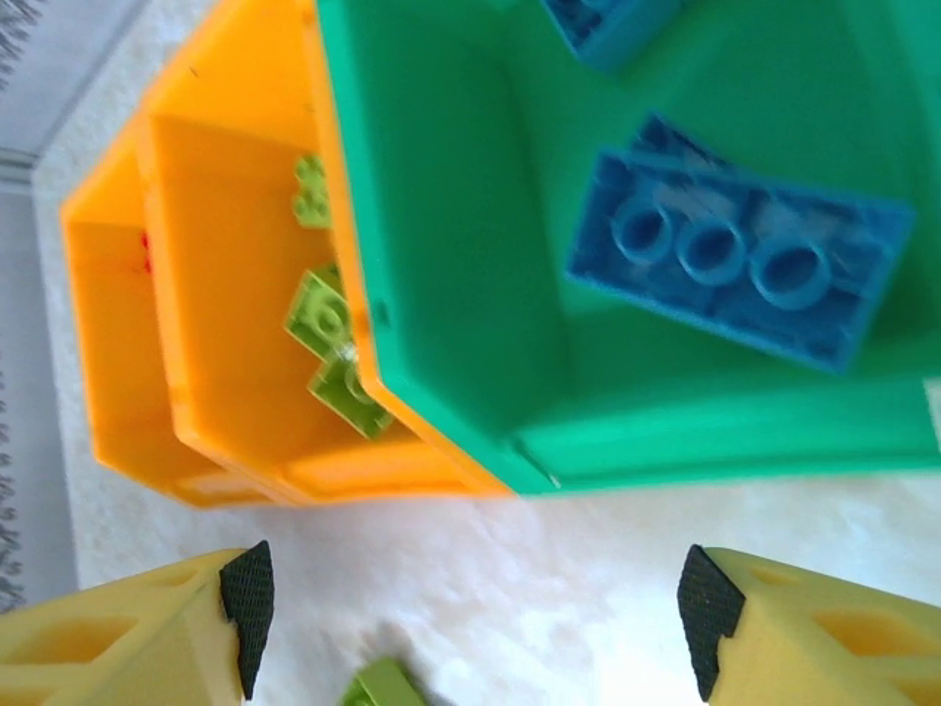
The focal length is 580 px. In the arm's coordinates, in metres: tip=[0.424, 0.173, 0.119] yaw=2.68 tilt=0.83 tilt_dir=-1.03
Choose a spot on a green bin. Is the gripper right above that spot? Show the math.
Green bin: pixel (441, 221)
Spot straight below the gripper: (664, 488)
Offset right in the image ≈ -0.053 m
Offset up in the image ≈ 0.070 m
Image right, in the arm's axes = (cos(yaw), sin(yaw)) = (cos(2.68), sin(2.68)) = (-0.895, 0.445)
Image up, in the arm's axes = (-sin(yaw), cos(yaw)) = (-0.445, -0.895)
Move = offset right * image right + offset up * image up = -0.053 * (-0.895, 0.445) + 0.070 * (-0.445, -0.895) = (0.016, -0.086) m
New position = tip + move = (0.424, 0.173) + (0.016, -0.086) = (0.440, 0.087) m
Length of the move = sqrt(0.016^2 + (-0.086)^2) = 0.087 m
Lined up (within 0.02 m)? 0.087 >= 0.02, so no
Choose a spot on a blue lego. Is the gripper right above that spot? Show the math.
Blue lego: pixel (735, 262)
Spot straight below the gripper: (664, 488)
Offset right in the image ≈ 0.022 m
Offset up in the image ≈ 0.053 m
Image right, in the arm's axes = (cos(yaw), sin(yaw)) = (cos(2.68), sin(2.68)) = (-0.895, 0.445)
Image up, in the arm's axes = (-sin(yaw), cos(yaw)) = (-0.445, -0.895)
Move = offset right * image right + offset up * image up = 0.022 * (-0.895, 0.445) + 0.053 * (-0.445, -0.895) = (-0.043, -0.038) m
New position = tip + move = (0.424, 0.173) + (-0.043, -0.038) = (0.381, 0.135) m
Length of the move = sqrt((-0.043)^2 + (-0.038)^2) = 0.057 m
Lined up (within 0.02 m)? 0.057 >= 0.02, so no
